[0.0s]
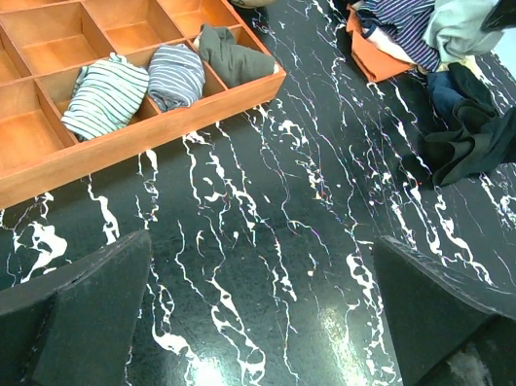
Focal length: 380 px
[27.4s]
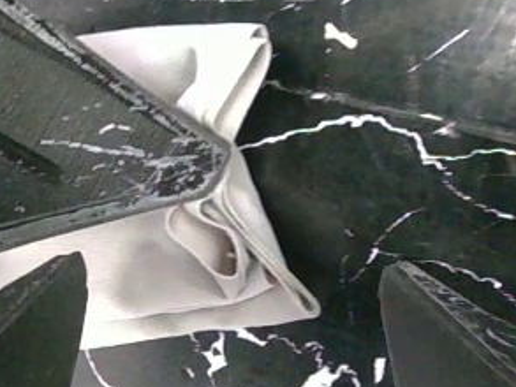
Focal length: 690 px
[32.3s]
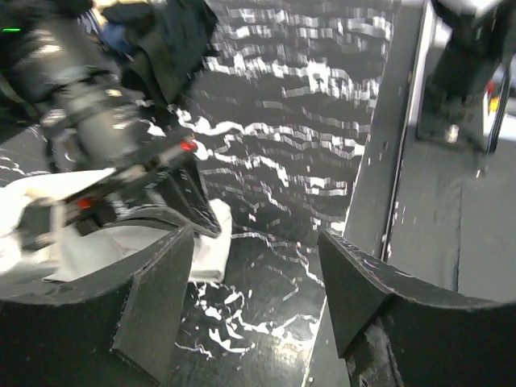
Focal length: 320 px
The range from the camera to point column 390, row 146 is 36.3 cm.
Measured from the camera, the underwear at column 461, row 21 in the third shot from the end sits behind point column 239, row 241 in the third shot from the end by 18.5 cm.
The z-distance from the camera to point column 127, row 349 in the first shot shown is 12.5 cm.
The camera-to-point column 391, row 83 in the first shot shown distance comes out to 60.9 cm.
